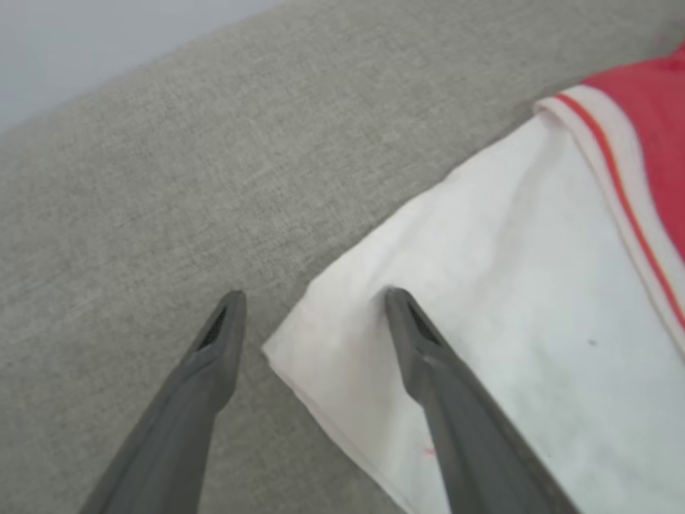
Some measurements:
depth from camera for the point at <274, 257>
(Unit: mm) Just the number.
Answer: 116
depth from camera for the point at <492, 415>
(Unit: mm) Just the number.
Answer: 64
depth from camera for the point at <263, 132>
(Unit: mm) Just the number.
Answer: 129
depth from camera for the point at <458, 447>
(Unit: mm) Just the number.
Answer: 64
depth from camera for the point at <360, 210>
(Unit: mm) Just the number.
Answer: 121
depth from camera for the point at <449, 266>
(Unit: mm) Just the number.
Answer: 107
